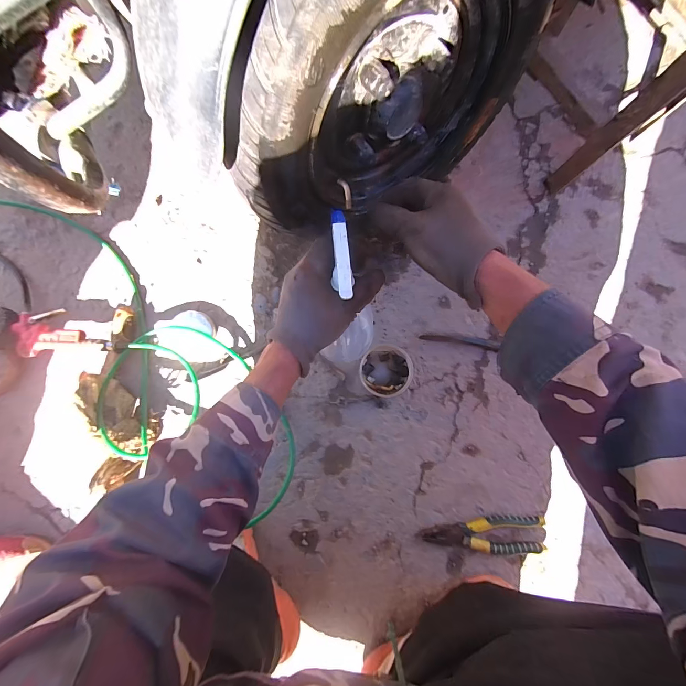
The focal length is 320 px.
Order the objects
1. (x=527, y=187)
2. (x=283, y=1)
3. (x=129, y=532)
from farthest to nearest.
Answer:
1. (x=527, y=187)
2. (x=129, y=532)
3. (x=283, y=1)

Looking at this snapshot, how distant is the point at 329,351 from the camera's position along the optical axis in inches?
17.00

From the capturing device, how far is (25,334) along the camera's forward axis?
550mm

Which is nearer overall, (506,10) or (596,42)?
(506,10)

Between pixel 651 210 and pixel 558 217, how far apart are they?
15.7 centimetres

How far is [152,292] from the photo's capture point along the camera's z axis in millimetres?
587

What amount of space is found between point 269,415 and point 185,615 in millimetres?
168

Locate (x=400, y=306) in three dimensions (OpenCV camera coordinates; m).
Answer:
(0.101, -0.064, 0.567)

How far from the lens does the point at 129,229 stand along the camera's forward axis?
1.960ft

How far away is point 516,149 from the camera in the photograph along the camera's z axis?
583 mm

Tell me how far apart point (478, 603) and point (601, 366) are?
0.35 m

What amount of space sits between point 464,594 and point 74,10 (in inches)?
29.08

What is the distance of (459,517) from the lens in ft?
1.74

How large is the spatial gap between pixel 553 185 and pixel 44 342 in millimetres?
901

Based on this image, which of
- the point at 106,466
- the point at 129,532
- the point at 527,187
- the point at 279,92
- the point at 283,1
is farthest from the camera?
the point at 527,187

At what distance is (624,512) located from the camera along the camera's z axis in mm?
222

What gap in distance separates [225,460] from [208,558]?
0.08 meters

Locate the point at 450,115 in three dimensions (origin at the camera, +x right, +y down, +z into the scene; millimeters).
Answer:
(124, -262, 372)

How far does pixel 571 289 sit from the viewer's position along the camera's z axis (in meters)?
0.56

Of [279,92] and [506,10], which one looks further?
[506,10]

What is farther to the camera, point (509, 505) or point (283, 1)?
point (509, 505)

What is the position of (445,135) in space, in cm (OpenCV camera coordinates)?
(12.3, -25.0, 38.8)

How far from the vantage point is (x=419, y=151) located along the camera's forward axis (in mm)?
401
